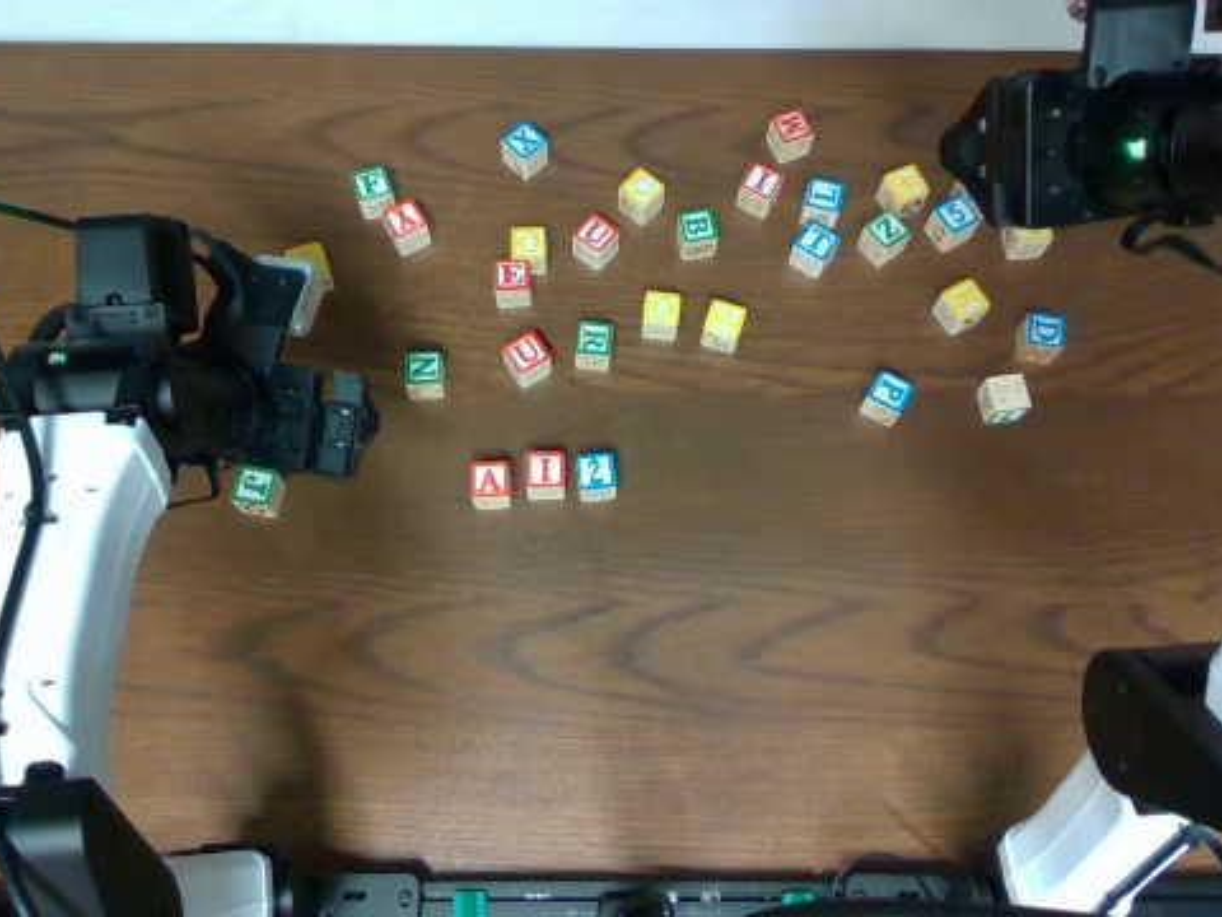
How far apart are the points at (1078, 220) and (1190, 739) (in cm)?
22.6
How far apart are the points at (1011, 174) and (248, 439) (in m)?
0.443
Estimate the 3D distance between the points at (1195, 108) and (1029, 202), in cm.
8.0
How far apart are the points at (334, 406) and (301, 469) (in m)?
0.046
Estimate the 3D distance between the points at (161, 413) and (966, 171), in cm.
40.8
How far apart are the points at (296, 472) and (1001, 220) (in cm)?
42.1
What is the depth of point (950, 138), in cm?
58.6
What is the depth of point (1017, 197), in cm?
50.8
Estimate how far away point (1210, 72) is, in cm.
46.4
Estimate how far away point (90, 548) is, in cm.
48.0
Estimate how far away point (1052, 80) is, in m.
0.496
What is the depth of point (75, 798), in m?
0.401
